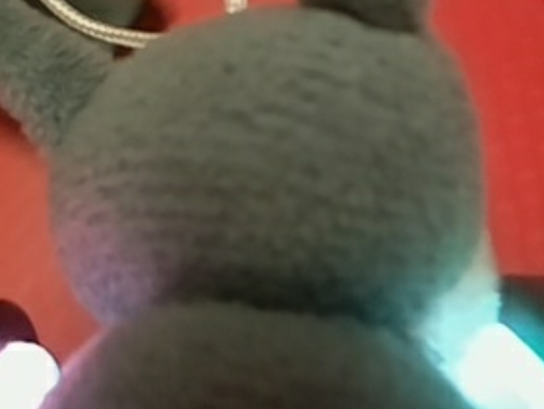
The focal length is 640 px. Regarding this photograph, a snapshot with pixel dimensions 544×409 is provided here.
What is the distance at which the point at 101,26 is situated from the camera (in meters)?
0.154

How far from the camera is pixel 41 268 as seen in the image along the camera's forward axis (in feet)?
0.535

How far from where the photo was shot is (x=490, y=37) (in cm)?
19.0

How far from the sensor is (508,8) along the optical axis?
0.192 metres

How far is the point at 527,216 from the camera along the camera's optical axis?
18.3 cm

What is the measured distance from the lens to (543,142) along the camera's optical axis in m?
0.187

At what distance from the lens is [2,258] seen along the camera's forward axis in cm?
16.2

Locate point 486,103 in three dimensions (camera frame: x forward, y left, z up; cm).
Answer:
(18.7, -6.3, 2.9)

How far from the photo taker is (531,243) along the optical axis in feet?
0.598

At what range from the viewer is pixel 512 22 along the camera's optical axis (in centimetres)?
19.2
